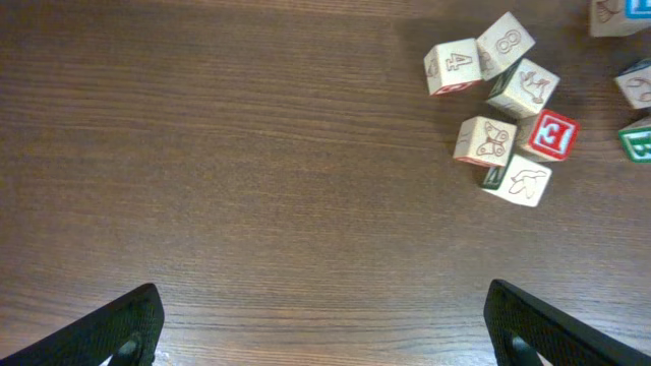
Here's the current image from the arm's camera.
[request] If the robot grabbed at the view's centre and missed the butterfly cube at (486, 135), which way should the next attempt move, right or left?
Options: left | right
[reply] right
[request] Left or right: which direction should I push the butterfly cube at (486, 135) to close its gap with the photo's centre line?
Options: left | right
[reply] left
